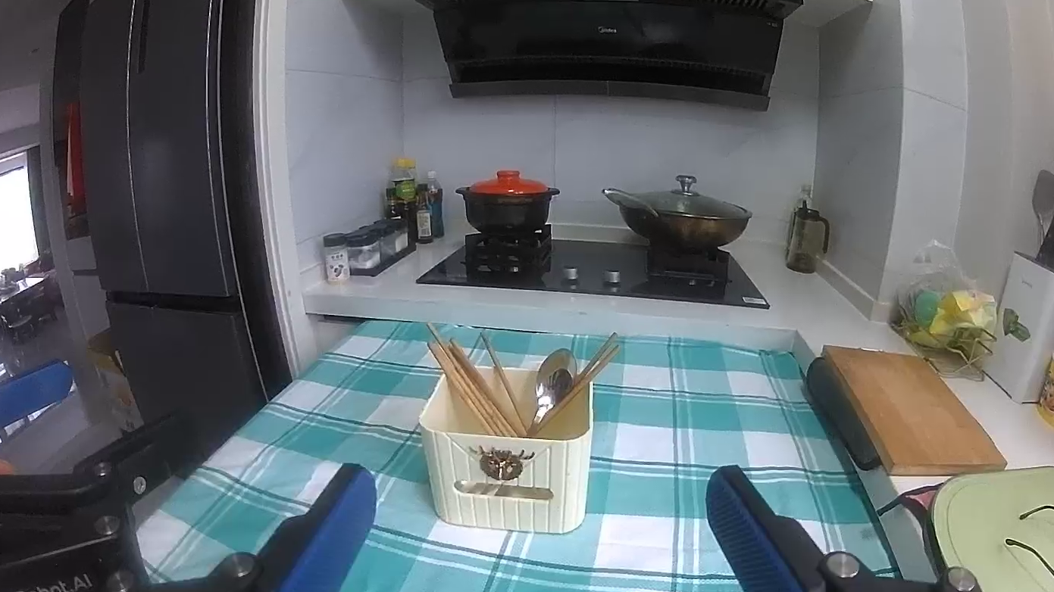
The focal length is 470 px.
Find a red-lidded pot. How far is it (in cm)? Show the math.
Location: (502, 204)
Edges: (465, 203), (551, 197)
Size in the image = √((551 - 465)² + (203 - 197)²) = 86 px
Physical size ≈ 20.3 cm
Depth = focal length · physical size / size in the image = 470 · 20.3 / 86 = 110.9 cm
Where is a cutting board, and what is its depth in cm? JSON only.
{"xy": [919, 426], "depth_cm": 43.6}
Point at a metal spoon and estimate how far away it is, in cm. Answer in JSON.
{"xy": [557, 372], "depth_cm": 47.6}
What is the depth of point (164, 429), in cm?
10.6
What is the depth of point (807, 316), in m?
0.820
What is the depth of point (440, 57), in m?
1.194
